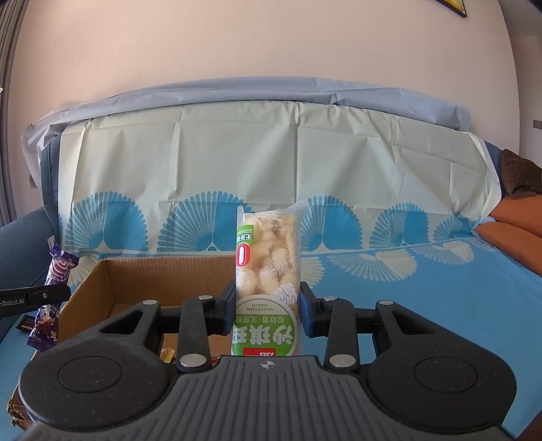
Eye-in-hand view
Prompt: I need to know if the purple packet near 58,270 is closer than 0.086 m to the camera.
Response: no

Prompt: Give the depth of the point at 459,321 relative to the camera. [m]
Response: Its depth is about 0.398 m.

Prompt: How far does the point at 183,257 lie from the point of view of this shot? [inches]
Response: Around 16.2 in.

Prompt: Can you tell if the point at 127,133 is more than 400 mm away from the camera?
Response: yes

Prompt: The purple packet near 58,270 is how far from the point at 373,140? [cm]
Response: Roughly 80.5 cm in a straight line.

